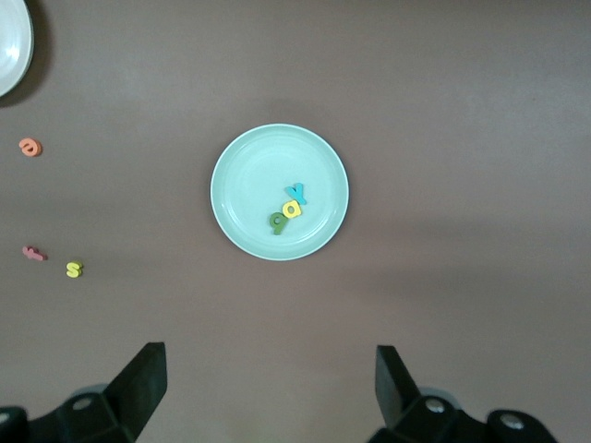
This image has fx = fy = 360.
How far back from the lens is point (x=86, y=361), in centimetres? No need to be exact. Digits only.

61

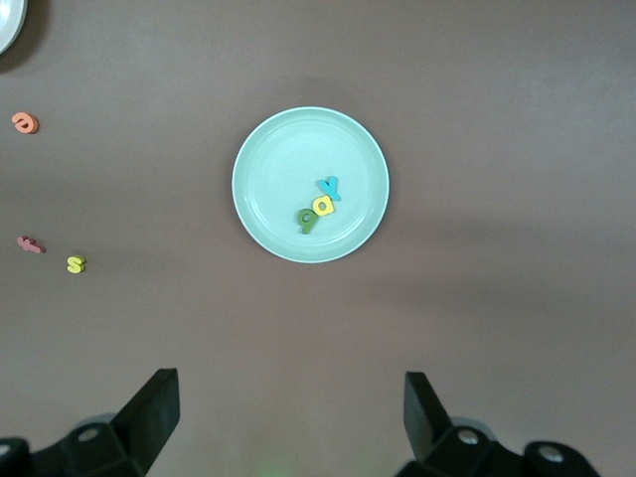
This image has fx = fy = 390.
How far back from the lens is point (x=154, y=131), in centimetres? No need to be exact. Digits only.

50

